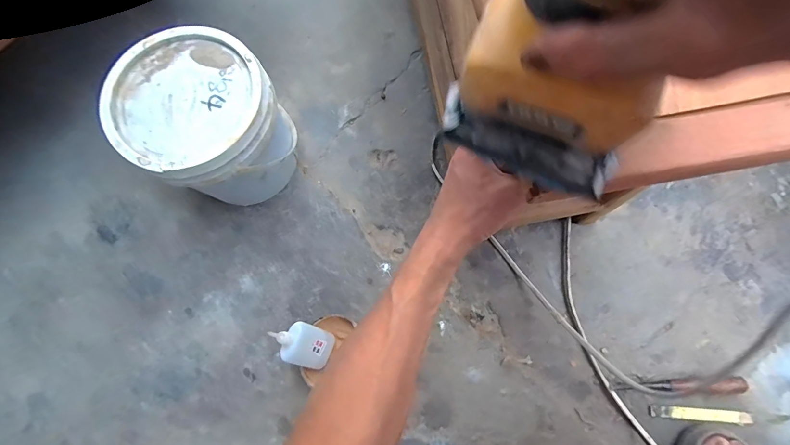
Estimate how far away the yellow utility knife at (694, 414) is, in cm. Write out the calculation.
Edge pixels: (648, 409), (753, 420)
Real size across the view ≈ 14.4 cm
Size in pixels = √((753 − 648)² + (420 − 409)²) = 106 px
Focal length ≈ 360 px
Distance from the camera = focal length × real size / size in pixels = 360 × 14.4 / 106 = 48.9 cm
